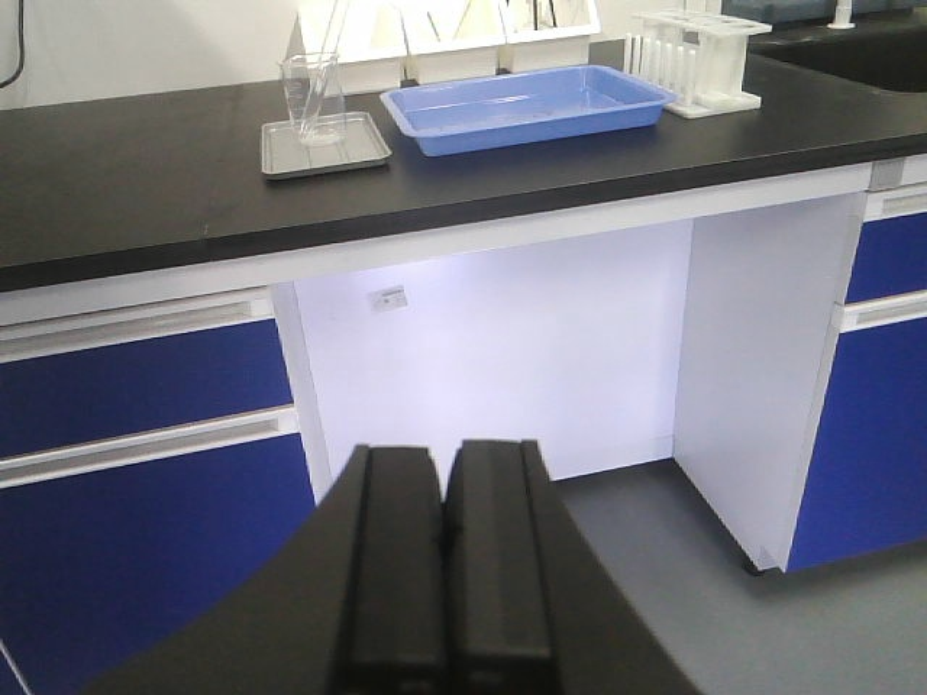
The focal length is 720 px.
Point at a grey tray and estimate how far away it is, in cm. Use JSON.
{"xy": [287, 158], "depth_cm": 84.4}
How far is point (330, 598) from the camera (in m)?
0.08
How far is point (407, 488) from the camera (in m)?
0.11
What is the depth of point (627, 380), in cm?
128.2
